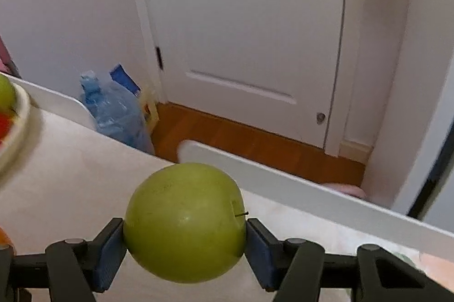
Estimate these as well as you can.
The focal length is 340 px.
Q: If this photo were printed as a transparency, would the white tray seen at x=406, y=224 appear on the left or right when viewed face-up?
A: right
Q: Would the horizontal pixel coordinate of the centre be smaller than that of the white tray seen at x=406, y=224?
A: yes
